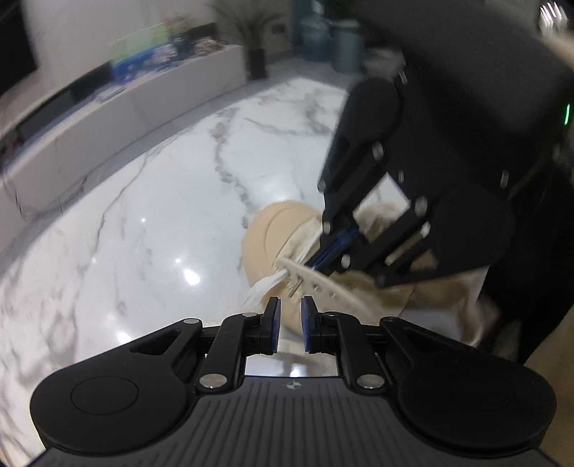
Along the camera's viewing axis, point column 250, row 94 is 1.50 meters out.
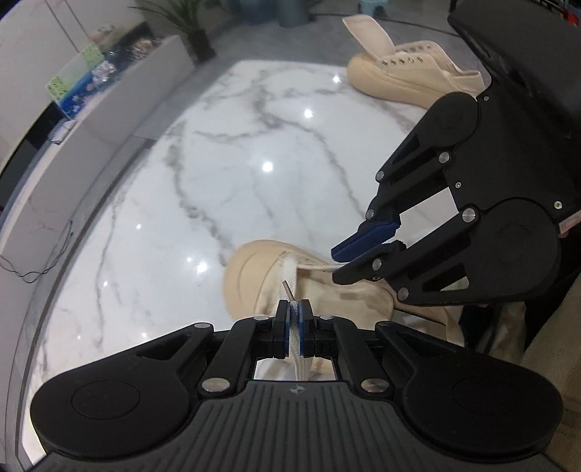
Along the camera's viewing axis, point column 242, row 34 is 1.58 meters out.
